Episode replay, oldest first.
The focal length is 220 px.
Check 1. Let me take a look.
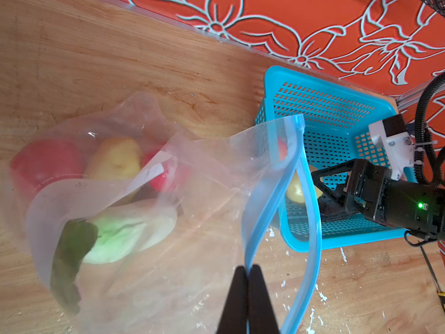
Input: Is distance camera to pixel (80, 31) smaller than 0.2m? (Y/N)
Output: N
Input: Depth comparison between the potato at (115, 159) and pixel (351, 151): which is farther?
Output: Pixel (351, 151) is farther.
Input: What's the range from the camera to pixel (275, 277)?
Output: The depth is 0.37m.
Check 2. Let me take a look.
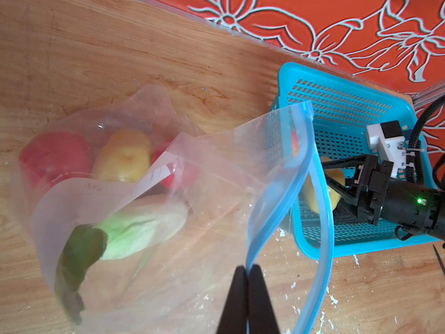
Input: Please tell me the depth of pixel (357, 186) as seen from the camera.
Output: It's 0.28m away.
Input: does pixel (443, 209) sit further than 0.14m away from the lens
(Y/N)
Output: Y
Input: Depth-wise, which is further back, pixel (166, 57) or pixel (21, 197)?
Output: I'd go with pixel (166, 57).
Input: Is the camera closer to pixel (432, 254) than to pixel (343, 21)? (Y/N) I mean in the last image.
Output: N
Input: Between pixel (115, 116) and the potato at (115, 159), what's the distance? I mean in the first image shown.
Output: Close to 0.08m.
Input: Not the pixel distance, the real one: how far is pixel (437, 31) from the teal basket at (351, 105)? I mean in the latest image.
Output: Straight line: 0.30m.
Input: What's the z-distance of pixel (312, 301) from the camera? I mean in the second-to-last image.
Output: 0.38m from the camera.
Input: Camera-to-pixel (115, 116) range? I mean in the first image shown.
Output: The camera is 0.33m from pixel (115, 116).
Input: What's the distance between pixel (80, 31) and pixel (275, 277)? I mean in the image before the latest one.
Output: Around 0.48m.
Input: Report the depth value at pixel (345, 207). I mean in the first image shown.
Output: Estimated at 0.27m.
